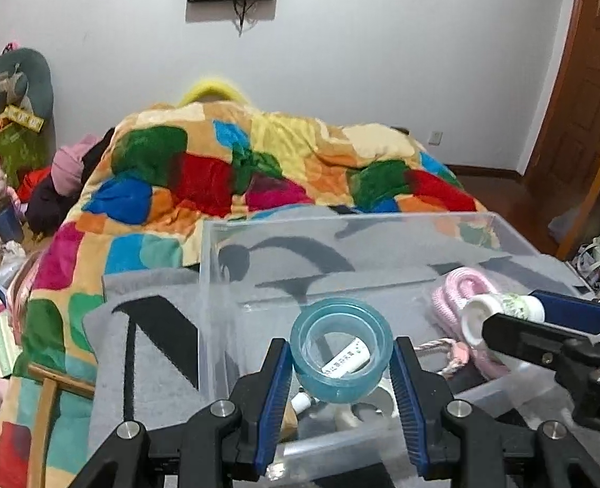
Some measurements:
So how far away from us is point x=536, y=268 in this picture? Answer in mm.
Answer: 215 mm
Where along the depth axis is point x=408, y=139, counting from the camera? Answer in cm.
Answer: 82.5 cm
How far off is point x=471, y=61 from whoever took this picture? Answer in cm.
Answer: 152.7 cm
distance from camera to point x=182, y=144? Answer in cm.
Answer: 60.1 cm
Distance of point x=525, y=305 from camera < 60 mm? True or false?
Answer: False
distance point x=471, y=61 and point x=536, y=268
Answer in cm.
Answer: 191.1 cm
